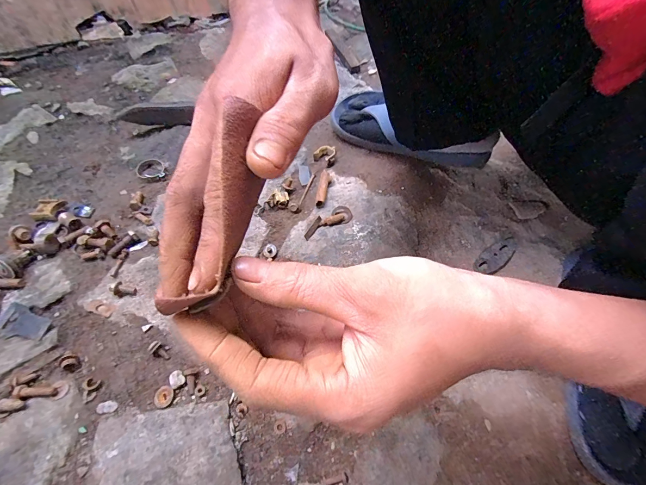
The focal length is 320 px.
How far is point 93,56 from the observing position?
66.0 cm

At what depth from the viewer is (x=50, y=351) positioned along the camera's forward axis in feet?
1.095

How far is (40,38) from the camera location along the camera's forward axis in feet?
2.158

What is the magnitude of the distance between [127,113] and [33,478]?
1.479ft

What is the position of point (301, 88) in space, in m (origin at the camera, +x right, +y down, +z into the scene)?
(-0.010, -0.069, 0.144)

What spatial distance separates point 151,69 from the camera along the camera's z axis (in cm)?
62.0

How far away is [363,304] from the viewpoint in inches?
4.98

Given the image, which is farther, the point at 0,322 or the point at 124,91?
the point at 124,91

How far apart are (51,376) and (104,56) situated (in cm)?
63.7

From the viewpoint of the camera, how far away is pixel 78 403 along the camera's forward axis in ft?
1.019

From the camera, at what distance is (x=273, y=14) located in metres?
0.161

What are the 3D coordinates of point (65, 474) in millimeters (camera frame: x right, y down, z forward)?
(-223, 201, 280)

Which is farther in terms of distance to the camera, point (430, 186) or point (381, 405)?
point (430, 186)

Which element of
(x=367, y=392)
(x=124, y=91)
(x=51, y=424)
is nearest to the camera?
(x=367, y=392)

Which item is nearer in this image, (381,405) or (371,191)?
(381,405)

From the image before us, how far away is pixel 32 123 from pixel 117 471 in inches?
21.05

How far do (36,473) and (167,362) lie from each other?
0.415 ft

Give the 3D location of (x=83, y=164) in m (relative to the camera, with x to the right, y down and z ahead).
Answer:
(-0.359, -0.117, 0.484)

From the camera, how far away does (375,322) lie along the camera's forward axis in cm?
12.5

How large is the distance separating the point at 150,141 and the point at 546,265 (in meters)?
0.595

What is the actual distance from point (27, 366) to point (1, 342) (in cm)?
4.2

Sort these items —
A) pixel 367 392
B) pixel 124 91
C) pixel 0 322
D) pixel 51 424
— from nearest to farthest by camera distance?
pixel 367 392
pixel 51 424
pixel 0 322
pixel 124 91

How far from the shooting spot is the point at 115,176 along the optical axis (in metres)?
0.471
